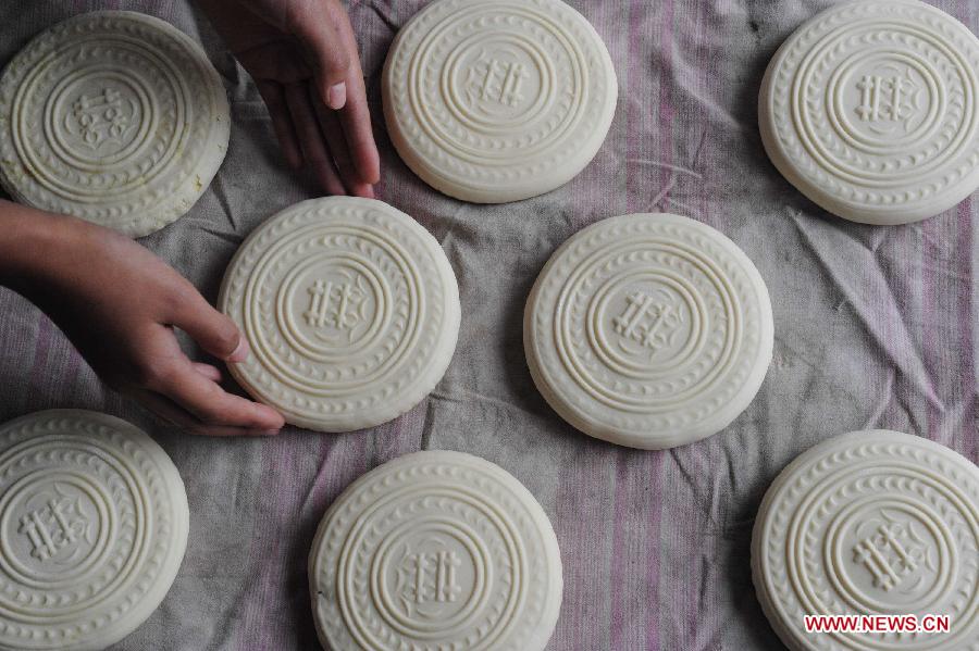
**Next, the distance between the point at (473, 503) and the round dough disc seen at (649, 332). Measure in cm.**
Around 14.8 cm, point to point.

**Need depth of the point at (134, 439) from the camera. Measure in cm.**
Maybe 87.9 cm.

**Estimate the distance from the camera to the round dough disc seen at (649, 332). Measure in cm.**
88.1 cm.

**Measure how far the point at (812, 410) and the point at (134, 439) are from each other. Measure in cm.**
Somewhere around 41.1 cm.

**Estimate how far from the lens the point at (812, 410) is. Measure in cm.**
Roughly 89.3 cm.

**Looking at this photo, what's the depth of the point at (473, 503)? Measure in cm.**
Approximately 86.3 cm.

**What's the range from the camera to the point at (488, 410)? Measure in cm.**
Around 89.9 cm.

